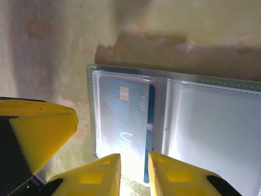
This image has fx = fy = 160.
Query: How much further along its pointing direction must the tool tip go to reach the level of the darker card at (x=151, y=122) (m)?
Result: 0.03 metres
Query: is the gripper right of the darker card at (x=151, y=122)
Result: no
